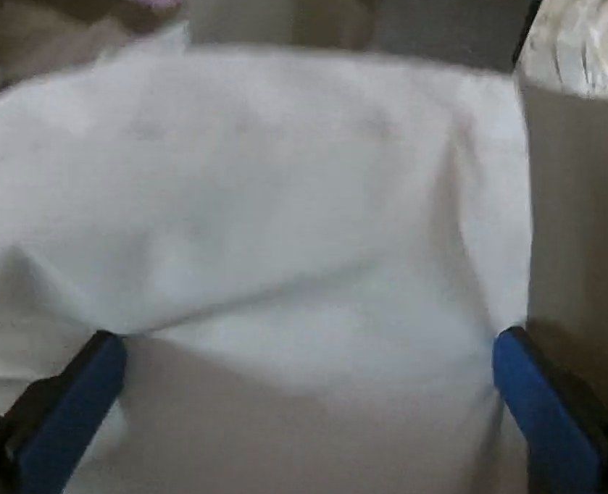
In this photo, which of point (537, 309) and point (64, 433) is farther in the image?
point (537, 309)

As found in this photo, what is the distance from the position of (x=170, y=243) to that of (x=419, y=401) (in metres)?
0.07

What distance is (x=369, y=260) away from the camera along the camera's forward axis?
0.11m

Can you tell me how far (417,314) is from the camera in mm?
112

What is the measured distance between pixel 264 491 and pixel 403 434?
3.7cm

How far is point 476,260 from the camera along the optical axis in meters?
0.12

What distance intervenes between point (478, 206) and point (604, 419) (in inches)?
2.75

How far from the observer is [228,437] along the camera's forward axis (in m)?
0.10

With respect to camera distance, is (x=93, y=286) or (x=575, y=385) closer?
(x=575, y=385)

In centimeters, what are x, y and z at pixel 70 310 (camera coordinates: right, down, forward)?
(-6.6, 1.9, 11.3)

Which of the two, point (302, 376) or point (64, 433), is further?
point (302, 376)

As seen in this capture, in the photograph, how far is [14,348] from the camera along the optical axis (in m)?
0.11

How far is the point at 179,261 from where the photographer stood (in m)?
0.11

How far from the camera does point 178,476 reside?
9.8 centimetres

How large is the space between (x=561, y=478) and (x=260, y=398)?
73 millimetres

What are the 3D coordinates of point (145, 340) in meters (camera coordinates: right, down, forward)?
(-0.043, 0.026, 0.114)

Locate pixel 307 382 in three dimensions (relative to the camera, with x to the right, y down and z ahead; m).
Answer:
(0.001, 0.034, 0.110)

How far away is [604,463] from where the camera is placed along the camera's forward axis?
0.187 ft

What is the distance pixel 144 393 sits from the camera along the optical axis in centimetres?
10.8

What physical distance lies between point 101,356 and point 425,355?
0.08 meters

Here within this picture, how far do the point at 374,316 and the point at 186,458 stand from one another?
0.06 metres
